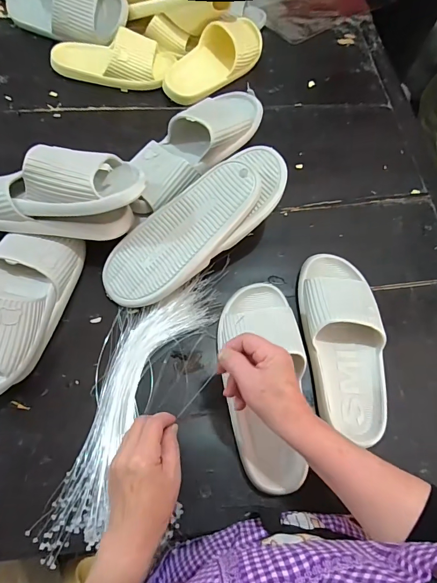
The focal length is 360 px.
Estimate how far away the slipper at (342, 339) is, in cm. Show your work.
Edge pixels: (329, 254), (366, 447)
True span across the view ≈ 26.3 cm
Span in the image = sqrt((366 - 329)^2 + (447 - 254)^2) = 197 px
Distance from the camera = focal length * true span / span in the image = 360 * 26.3 / 197 = 48.1 cm
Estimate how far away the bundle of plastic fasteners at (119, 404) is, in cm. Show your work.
Edge pixels: (205, 274), (49, 568)
True span across the view ≈ 42.6 cm
Span in the image = sqrt((205 - 49)^2 + (568 - 274)^2) = 333 px
Distance from the camera = focal length * true span / span in the image = 360 * 42.6 / 333 = 46.1 cm
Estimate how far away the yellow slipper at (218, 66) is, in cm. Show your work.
Edge pixels: (251, 20), (177, 104)
True span across the view ≈ 22.0 cm
Span in the image = sqrt((251 - 177)^2 + (104 - 20)^2) = 112 px
Distance from the camera = focal length * true span / span in the image = 360 * 22.0 / 112 = 70.7 cm
